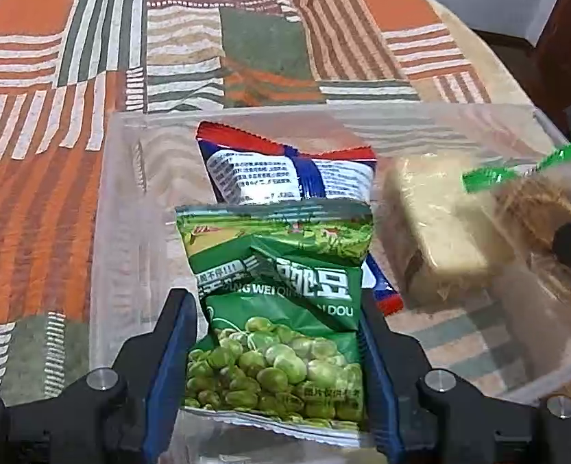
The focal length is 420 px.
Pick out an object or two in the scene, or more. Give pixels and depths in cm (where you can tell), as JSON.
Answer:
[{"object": "beige wafer block", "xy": [431, 237], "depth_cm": 19.6}, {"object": "clear plastic bin", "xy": [116, 230]}, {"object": "blue-and-white bag", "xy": [294, 175], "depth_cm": 17.5}, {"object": "green pea snack bag", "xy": [280, 312], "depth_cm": 10.3}]

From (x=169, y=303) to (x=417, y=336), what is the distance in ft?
0.468

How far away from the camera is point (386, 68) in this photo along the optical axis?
0.481m

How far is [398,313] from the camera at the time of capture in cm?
20.7

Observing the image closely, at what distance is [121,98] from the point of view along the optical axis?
1.176ft

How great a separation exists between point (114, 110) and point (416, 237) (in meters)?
0.292

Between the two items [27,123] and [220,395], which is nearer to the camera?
[220,395]

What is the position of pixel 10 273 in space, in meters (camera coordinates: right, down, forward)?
(-0.152, 0.026, 0.197)

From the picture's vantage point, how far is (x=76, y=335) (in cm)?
18.3

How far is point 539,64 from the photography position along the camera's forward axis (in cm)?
186.7

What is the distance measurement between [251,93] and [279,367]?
0.336 m

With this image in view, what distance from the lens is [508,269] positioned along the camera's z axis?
178mm

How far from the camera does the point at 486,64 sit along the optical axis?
494 millimetres

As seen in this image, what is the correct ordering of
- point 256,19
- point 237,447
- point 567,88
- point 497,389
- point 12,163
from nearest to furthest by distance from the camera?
point 237,447, point 497,389, point 12,163, point 256,19, point 567,88

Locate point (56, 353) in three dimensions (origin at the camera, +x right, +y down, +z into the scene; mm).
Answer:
(-106, 59, 171)

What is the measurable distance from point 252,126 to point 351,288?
118mm

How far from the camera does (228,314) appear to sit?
10.4 cm

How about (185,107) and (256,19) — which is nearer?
(185,107)
